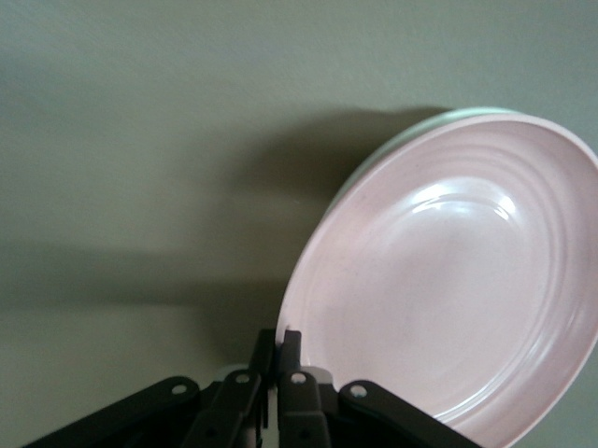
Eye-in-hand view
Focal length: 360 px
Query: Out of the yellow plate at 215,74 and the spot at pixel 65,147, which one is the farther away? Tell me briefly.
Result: No yellow plate in view, so I can't say.
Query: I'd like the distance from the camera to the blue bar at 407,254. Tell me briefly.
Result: No blue bar in view, so I can't say.
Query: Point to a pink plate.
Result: 448,299
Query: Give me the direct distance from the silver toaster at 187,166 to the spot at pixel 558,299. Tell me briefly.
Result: I don't see the silver toaster anywhere in the frame.
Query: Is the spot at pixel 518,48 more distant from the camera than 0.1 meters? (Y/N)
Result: Y
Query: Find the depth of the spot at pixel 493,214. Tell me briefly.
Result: The depth of the spot at pixel 493,214 is 0.189 meters.
